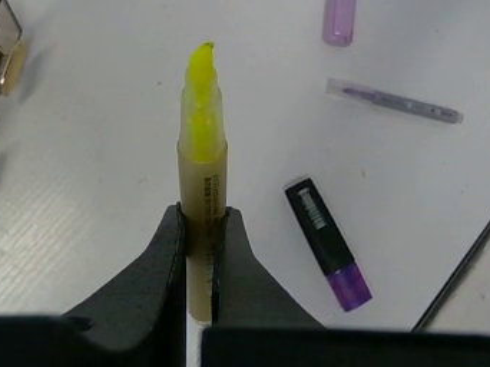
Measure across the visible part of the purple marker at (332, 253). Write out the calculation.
Real size ≈ 10.5 cm
Endpoints: (295, 184), (360, 306)
Apparent size = √((360 - 295)² + (306 - 184)²) = 138 px
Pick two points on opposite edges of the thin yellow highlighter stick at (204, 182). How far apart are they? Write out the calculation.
Real size ≈ 1.0 cm
Endpoints: (179, 182), (225, 182)
Apparent size = 225 - 179 = 46 px
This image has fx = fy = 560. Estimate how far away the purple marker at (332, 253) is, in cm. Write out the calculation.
Distance = focal length × real size / apparent size = 560 × 10.5 / 138 = 42.6 cm
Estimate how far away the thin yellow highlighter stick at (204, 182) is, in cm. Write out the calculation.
Distance = focal length × real size / apparent size = 560 × 1.0 / 46 = 12.2 cm
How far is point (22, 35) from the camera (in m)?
0.431
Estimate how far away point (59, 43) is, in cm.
43.4
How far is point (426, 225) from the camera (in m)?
0.461
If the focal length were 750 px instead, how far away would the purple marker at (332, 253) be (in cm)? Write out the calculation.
Distance = focal length × real size / apparent size = 750 × 10.5 / 138 = 57.1 cm
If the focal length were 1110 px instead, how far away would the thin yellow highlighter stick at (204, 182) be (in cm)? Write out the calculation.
Distance = focal length × real size / apparent size = 1110 × 1.0 / 46 = 24.1 cm
